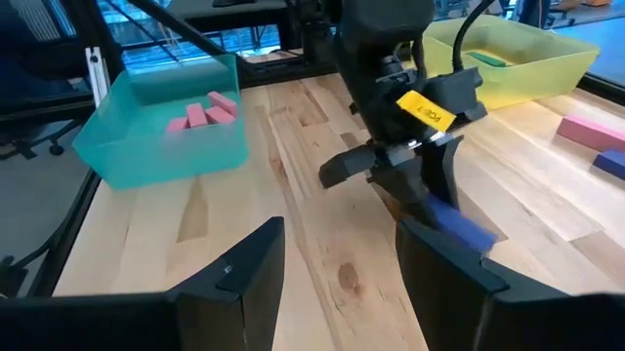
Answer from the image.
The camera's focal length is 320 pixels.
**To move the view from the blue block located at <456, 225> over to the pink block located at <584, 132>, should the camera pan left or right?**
Right

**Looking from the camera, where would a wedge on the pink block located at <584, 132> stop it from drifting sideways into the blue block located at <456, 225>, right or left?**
Left

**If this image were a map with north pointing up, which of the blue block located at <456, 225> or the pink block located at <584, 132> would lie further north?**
The pink block

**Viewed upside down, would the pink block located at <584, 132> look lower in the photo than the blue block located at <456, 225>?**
Yes

